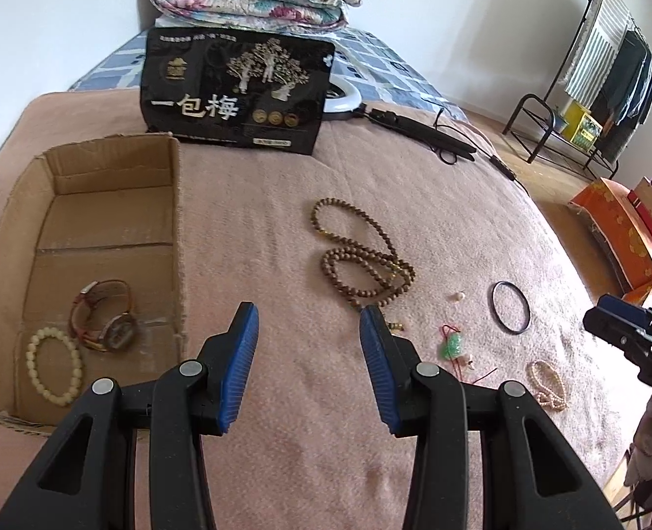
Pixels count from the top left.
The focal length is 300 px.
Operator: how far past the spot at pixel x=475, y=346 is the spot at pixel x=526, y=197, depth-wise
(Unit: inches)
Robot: Approximately 9.2 in.
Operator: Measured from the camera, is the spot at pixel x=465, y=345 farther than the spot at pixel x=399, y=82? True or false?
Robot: False.
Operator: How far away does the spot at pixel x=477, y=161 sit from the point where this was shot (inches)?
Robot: Approximately 20.2 in.
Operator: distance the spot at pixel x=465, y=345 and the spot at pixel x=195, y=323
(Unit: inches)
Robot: Approximately 9.7 in.
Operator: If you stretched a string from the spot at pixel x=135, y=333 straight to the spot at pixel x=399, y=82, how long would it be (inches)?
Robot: Approximately 34.4 in.
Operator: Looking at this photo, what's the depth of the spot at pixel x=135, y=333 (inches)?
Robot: Approximately 7.5 in.
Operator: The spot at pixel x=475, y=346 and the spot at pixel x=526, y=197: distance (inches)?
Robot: Approximately 16.1 in.
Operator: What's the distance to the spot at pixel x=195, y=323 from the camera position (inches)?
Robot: Approximately 8.5 in.
